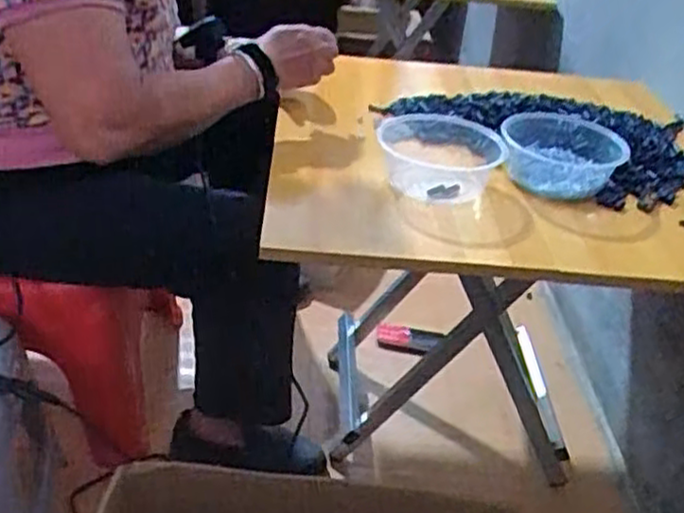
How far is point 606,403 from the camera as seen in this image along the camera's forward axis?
1.34 m

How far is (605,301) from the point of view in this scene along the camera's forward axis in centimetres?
131.3

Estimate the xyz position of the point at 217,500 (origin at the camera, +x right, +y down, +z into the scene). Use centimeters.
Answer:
(-15.3, 29.9, 91.0)

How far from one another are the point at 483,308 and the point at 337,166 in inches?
11.14

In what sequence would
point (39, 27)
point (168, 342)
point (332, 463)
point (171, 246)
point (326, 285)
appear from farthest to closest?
point (326, 285) > point (168, 342) > point (332, 463) > point (171, 246) > point (39, 27)

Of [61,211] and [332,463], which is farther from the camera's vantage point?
[332,463]

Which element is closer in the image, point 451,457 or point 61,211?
point 61,211

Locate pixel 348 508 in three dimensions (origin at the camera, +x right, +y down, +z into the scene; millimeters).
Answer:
(8, 311, 918)

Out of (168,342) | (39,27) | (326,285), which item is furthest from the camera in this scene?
(326,285)

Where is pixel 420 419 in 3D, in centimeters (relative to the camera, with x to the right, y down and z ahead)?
(13.4, 27.9, 127.9)

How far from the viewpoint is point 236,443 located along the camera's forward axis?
1098mm

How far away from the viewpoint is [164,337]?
137.9 cm

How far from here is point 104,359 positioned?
3.521 feet

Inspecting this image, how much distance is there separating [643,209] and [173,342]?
86.9cm

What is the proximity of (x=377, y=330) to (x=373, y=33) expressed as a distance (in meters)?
1.08

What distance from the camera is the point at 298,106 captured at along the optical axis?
41.66 inches

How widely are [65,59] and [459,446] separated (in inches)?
33.16

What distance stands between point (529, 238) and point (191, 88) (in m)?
0.43

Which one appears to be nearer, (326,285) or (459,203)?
(459,203)

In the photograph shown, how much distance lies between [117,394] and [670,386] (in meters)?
0.81

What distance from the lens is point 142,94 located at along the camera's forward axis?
84.8cm

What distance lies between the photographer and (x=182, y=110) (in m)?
0.90

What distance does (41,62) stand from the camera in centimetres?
85.1
